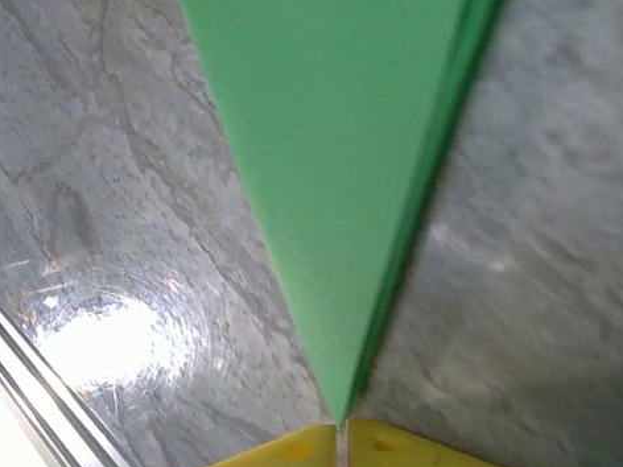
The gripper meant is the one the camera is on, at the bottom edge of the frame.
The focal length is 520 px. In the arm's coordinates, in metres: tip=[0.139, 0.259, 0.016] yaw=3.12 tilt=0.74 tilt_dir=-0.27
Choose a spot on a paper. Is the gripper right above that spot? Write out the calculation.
Paper: at (335, 132)
Going straight down, the gripper lands at: (357, 435)
Gap right in the image: about 0.000 m
Gap up in the image: about 0.055 m
Image right, in the arm's axes = (cos(yaw), sin(yaw)) = (cos(3.12), sin(3.12)) = (-1.000, 0.022)
Image up, in the arm's axes = (-sin(yaw), cos(yaw)) = (-0.022, -1.000)
Move = gap right * image right + gap up * image up = 0.000 * (-1.000, 0.022) + 0.055 * (-0.022, -1.000) = (-0.001, -0.055) m
Target = tip + move = (0.139, 0.259) + (-0.001, -0.055) = (0.138, 0.204) m
Distance to move = sqrt((-0.001)^2 + (-0.055)^2) = 0.055 m
Lined up (within 0.02 m)? 0.055 >= 0.02, so no
